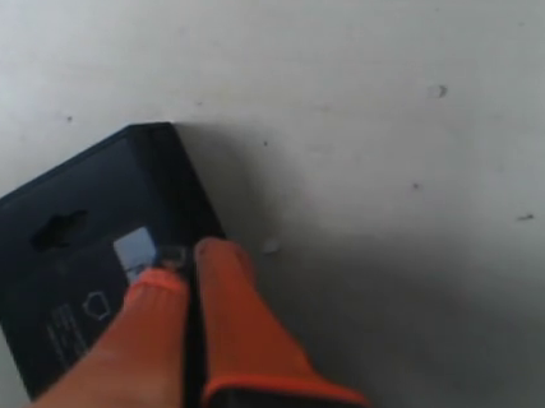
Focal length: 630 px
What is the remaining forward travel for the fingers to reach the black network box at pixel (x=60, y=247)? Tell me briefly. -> 1.8 cm along the approach axis.
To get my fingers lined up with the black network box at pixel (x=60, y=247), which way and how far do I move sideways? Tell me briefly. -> Something like 2.9 cm left.
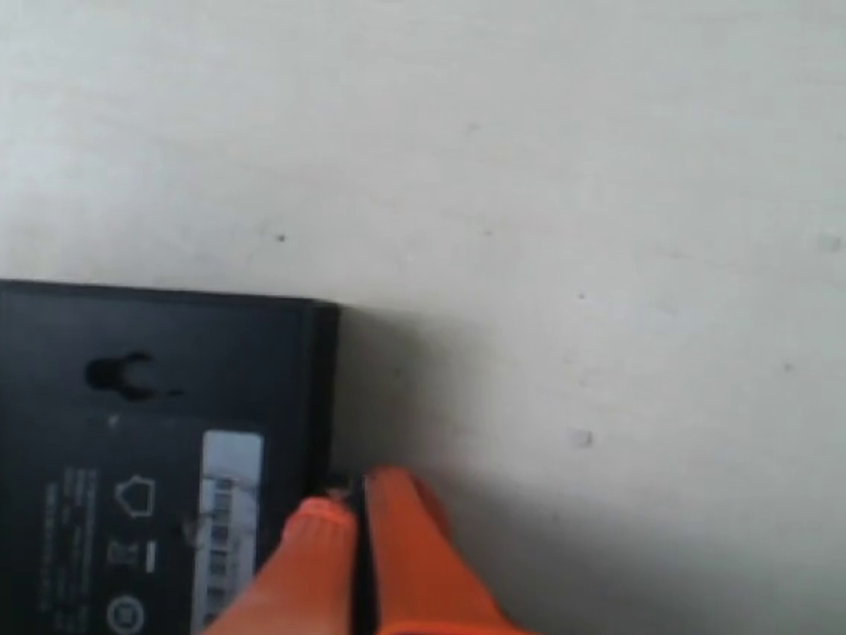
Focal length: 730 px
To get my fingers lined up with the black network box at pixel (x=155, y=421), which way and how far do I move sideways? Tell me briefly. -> Something like 3.1 cm left.
